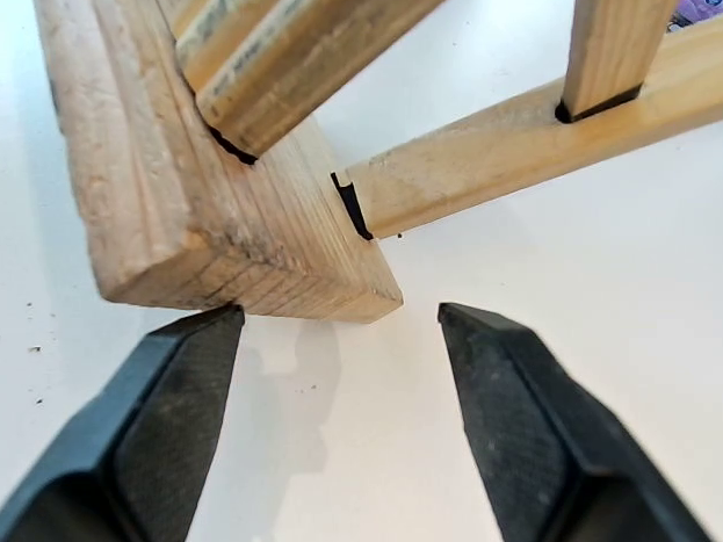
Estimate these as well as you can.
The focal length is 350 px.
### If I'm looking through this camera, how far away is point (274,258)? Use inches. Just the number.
3

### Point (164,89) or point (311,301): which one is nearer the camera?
point (164,89)

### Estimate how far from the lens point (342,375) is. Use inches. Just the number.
6

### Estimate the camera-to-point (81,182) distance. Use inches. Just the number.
3

